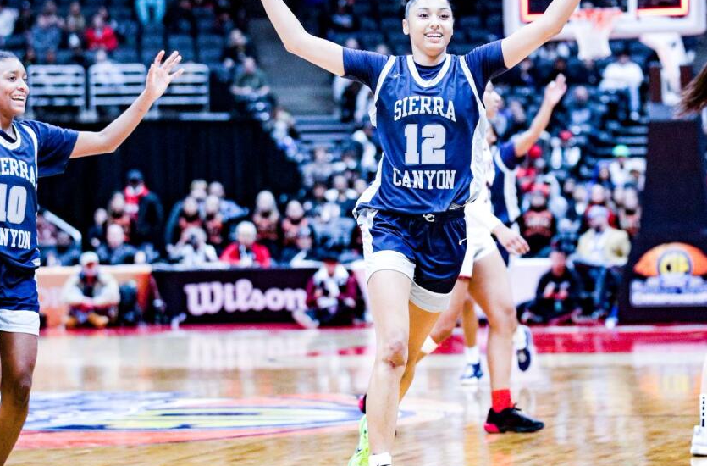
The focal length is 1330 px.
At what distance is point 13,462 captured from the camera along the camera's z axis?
6950mm

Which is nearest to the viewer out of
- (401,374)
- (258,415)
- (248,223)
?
(401,374)

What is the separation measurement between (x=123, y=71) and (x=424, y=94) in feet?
55.9

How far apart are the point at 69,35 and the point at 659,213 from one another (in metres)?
12.2

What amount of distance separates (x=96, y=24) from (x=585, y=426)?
56.2 ft

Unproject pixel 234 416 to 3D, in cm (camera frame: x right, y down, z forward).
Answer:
(-76, 117, 852)

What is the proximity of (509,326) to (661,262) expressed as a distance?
749cm

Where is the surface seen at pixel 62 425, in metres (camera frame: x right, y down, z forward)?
(-1.80, 1.19, 8.27)

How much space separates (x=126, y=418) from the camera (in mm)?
8566

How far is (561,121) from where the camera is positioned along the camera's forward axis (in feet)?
67.4

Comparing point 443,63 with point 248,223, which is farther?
point 248,223

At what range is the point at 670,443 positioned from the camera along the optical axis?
6.97 meters

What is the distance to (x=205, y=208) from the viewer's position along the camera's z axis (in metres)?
18.5

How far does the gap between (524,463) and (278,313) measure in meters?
10.7

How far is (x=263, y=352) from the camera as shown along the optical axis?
13.1 metres

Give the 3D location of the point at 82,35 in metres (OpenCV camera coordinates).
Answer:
(-4.71, -3.44, 23.16)

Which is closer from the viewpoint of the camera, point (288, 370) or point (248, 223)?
point (288, 370)

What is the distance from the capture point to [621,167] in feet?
61.5

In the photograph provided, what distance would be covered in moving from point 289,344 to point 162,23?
11.5 meters

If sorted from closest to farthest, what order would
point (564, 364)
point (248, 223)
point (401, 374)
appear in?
point (401, 374)
point (564, 364)
point (248, 223)

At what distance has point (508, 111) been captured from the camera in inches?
794

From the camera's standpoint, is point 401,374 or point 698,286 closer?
point 401,374

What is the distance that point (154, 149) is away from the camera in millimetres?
20348
